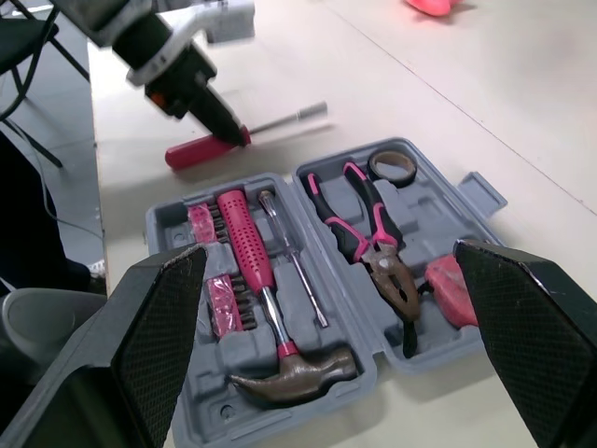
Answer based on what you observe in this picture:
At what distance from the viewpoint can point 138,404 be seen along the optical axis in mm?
61

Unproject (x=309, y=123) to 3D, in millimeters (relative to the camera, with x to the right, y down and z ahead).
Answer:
(12, -114, 404)

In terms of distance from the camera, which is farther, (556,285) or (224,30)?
(224,30)

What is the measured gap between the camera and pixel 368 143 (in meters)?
0.377

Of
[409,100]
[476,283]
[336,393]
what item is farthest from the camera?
[409,100]

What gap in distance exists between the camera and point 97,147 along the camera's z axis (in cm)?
40.6

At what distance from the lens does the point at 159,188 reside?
13.95 inches

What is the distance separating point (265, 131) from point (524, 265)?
355 mm

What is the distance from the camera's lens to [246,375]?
22.7 centimetres

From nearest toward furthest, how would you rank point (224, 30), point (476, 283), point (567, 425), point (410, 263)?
point (567, 425) → point (476, 283) → point (410, 263) → point (224, 30)

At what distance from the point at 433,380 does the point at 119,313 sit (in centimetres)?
21.3

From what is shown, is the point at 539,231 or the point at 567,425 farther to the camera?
the point at 539,231

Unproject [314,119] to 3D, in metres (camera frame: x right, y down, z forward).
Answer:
(0.018, -0.119, 0.408)

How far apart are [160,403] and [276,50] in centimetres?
53.4

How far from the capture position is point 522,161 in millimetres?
347

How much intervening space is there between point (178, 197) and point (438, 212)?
0.726ft

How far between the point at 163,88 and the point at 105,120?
172 mm

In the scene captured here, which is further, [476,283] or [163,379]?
[476,283]

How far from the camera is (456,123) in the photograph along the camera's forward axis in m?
0.391

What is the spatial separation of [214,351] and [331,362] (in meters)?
0.076

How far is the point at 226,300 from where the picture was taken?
0.255m

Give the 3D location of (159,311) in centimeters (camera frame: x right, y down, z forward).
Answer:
(-2.7, 1.6, 7.0)

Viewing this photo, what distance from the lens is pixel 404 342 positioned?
0.234 meters
